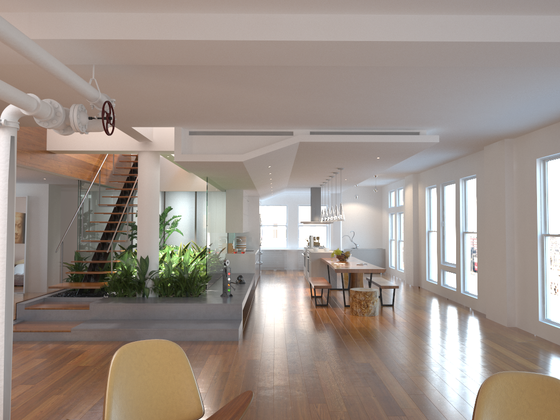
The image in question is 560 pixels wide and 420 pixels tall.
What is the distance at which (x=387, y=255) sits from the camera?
1491 cm

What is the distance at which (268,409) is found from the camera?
380 centimetres

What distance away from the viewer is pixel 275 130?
6381mm

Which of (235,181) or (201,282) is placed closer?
(201,282)

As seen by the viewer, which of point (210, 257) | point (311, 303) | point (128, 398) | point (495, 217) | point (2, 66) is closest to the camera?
point (128, 398)

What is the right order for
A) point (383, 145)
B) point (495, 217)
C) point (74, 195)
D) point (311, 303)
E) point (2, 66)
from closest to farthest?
point (2, 66) → point (383, 145) → point (495, 217) → point (311, 303) → point (74, 195)

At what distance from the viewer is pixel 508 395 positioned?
7.48 ft

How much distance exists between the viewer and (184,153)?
6360 mm

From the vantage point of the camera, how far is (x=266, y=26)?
3.11 m

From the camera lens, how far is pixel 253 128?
20.6 feet

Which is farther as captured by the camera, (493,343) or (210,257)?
(210,257)

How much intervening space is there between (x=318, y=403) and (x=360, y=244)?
11.9m

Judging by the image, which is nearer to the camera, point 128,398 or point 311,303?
point 128,398

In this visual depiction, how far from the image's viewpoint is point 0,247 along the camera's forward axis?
3290mm

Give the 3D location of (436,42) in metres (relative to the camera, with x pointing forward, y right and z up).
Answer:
(3.14, 1.01, 1.08)

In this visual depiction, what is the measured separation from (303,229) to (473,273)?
807 cm

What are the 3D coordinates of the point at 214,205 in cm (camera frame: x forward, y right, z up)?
(901, -122, 9)

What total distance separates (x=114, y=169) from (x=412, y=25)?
825 centimetres

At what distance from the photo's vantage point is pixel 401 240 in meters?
13.5

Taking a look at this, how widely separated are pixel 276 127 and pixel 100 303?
3.42 m

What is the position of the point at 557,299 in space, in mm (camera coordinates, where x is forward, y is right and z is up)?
(6052, 3464, -1116)

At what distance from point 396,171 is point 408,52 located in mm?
8197

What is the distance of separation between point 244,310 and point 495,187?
4.47 meters
